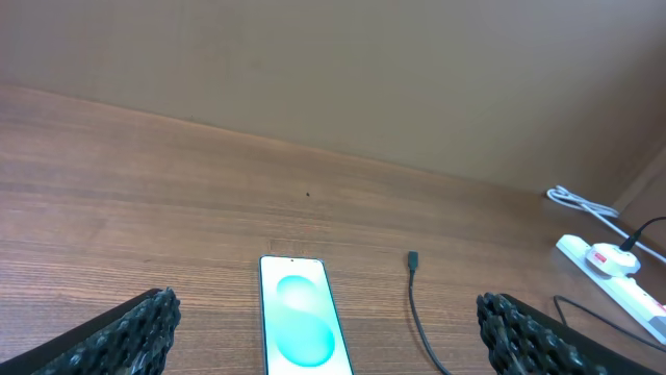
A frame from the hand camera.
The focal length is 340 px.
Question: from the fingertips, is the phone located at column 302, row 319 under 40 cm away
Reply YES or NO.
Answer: YES

